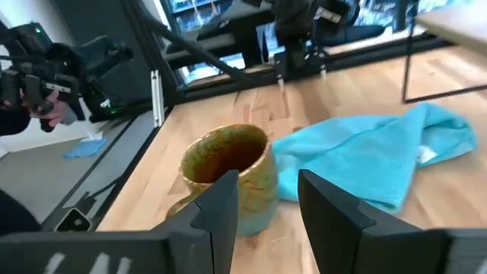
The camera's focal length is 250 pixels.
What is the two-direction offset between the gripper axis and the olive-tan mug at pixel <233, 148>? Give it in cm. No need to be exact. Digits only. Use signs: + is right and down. (-3, 7)
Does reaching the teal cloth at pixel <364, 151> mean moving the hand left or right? right
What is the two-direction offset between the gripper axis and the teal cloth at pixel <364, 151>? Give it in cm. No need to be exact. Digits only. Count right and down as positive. (15, 8)
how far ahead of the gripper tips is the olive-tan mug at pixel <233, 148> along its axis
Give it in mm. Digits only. 195
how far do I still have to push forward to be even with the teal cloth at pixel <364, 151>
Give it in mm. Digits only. 216
